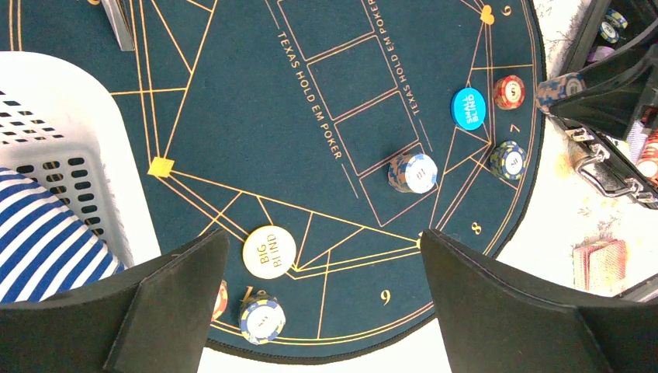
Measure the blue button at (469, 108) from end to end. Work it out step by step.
Actual span ≈ 5.0 cm
Edges: (469, 88), (469, 130)
Span in the image = 130 − 88 = 42 px
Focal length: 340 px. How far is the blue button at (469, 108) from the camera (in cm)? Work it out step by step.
Distance from the camera = focal length × actual span / span in the image = 340 × 5.0 / 42 = 40.5 cm
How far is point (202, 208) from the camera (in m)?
0.297
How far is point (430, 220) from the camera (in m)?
0.392
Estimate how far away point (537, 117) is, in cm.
45.2
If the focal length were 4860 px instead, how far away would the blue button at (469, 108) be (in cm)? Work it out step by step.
Distance from the camera = focal length × actual span / span in the image = 4860 × 5.0 / 42 = 578.6 cm
